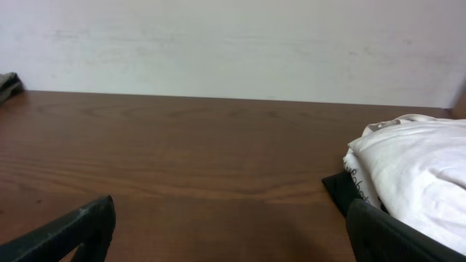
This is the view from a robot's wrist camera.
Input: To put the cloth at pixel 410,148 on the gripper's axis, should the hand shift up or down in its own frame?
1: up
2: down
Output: 2
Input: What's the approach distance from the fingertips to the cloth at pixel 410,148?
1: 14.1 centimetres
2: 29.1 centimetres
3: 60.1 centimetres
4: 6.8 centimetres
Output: 1
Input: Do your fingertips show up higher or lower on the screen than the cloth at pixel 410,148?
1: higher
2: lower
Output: 2
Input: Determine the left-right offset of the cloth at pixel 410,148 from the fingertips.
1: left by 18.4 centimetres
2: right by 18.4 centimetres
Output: 2
